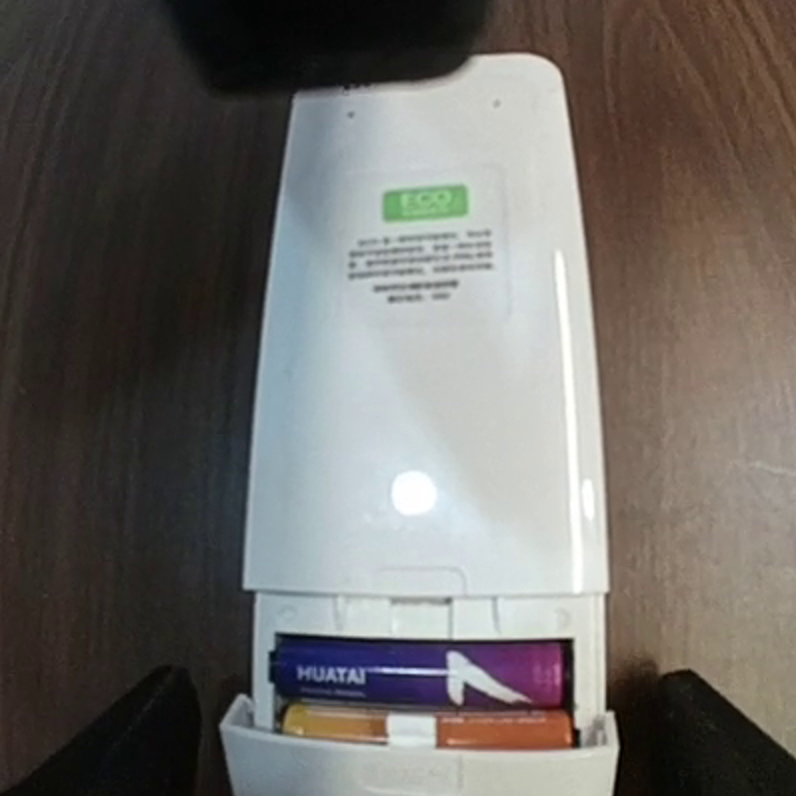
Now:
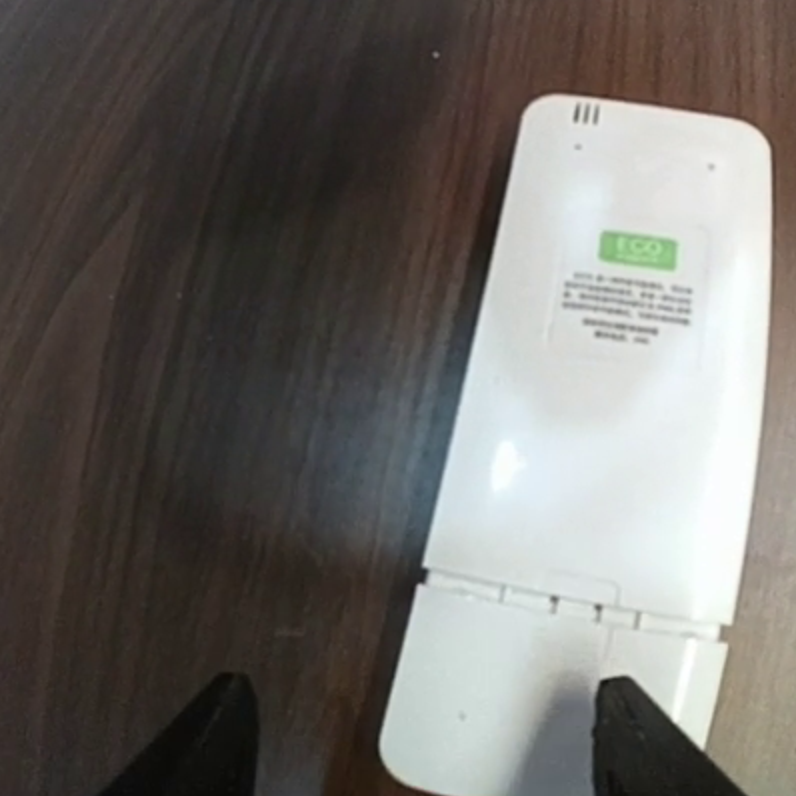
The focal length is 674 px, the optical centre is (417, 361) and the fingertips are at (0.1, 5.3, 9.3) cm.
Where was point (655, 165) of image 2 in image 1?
[434, 114]
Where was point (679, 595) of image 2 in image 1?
[537, 570]
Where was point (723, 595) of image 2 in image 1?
[592, 560]
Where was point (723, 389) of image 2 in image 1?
[542, 328]
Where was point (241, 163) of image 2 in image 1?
[39, 211]
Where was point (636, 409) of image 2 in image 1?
[446, 370]
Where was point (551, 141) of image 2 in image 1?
[322, 114]
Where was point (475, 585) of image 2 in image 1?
[303, 600]
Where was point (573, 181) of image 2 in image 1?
[348, 149]
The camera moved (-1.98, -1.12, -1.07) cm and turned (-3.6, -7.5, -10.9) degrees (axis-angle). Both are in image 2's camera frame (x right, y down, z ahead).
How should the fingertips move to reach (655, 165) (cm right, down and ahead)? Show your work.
In image 1: (434, 114)
Lens distortion: large, but it mostly cancels out here
Without the rotation = (434, 114) rotated by (3.6, 7.5, 10.9) degrees = (577, 77)
Disparity in y = 77 − 165 = -88 px
Pixels from centre = 77 − 361 = -284 px
Depth = (focal length × move down − pixels from centre × move ahead) ÷ disparity = (674 × (-1.12) − (-284) × (-1.07)) ÷ (-88) = (-754.88 − 303.88) ÷ (-88) = -1058.76 ÷ (-88) = 12.0 cm
Right of the camera ≈ 4.6 cm
Down from the camera ≈ -3.8 cm
Offset = (right, down, depth) − fingertips = (4.6, -3.8, 12.0) − (0.1, 5.3, 9.3) = (4.5, -9.1, 2.7) cm
Would closing now pinch that exact spot? no
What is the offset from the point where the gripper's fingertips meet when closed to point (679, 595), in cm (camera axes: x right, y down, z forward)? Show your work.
In image 1: (537, 570)
Lens distortion: too large to triangulate
Depth ≈ 10.1 cm
Right of the camera ≈ 4.3 cm
Down from the camera ≈ 3.8 cm
Offset = (right, down, depth) − fingertips = (4.3, 3.8, 10.1) − (0.1, 5.3, 9.3) = (4.2, -1.5, 0.8) cm
Would closing now pinch that exact spot? maybe
